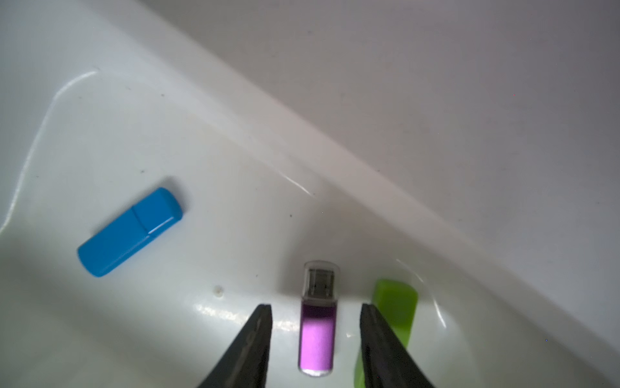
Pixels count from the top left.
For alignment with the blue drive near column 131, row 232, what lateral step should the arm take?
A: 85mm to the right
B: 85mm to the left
B
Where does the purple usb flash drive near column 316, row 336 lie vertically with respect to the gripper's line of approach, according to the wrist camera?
14mm down
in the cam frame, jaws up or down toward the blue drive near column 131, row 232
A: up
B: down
A
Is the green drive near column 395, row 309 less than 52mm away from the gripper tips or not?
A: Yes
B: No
A
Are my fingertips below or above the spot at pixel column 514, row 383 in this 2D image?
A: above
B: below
A
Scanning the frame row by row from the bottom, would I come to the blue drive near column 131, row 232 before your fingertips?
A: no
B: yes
A
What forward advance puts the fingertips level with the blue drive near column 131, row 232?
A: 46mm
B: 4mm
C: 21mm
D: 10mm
C
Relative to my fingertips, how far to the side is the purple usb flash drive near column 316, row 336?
3mm to the right
